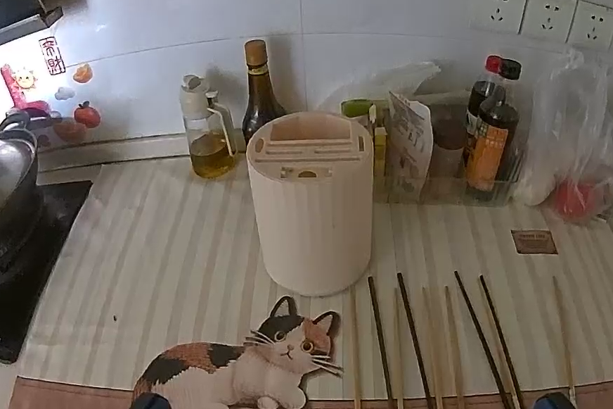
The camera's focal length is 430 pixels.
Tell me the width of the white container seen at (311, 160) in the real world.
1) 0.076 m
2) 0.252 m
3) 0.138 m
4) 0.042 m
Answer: 3)
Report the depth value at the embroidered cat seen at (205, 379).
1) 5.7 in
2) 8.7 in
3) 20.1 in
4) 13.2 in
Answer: 3)
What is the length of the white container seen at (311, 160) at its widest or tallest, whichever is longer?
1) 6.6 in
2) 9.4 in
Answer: 2)
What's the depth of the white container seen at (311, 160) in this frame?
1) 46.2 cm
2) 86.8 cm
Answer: 1)
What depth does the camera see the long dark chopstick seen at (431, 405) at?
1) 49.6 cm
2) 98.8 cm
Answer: 1)
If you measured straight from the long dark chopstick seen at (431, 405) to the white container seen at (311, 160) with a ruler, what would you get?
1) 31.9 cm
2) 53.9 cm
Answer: 1)
